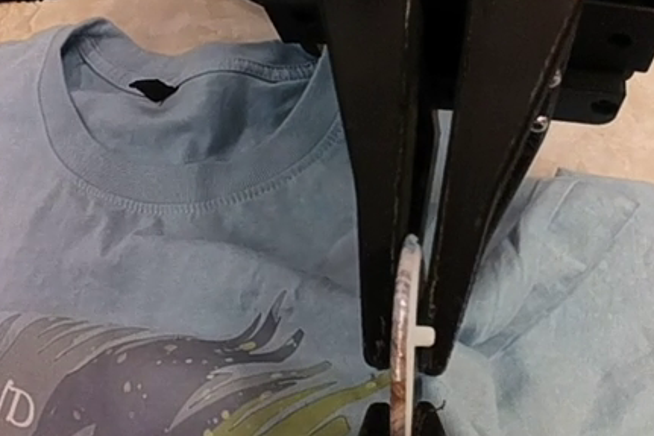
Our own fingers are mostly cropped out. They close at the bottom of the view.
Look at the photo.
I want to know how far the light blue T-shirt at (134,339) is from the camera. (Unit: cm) 17cm
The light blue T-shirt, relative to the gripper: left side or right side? left
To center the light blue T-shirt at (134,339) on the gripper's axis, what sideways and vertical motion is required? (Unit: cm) 9cm left, 5cm down
